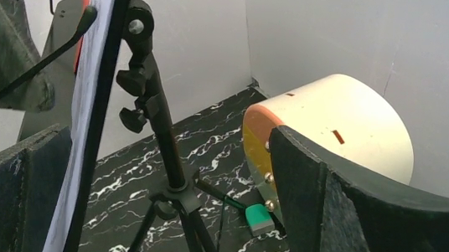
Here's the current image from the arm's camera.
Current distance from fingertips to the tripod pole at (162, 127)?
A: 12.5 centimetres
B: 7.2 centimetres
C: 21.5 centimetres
C

